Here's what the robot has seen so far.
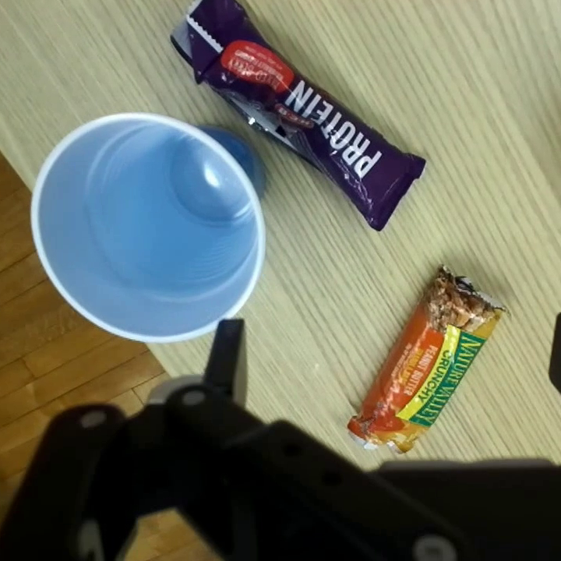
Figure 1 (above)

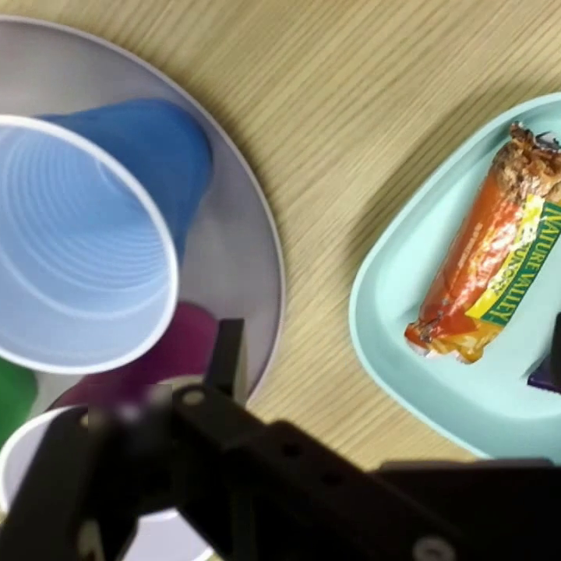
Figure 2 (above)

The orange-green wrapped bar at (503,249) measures 4.3 cm across.
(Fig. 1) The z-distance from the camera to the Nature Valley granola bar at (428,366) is 33.0 cm.
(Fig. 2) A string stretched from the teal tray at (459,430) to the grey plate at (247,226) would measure 17.2 cm.
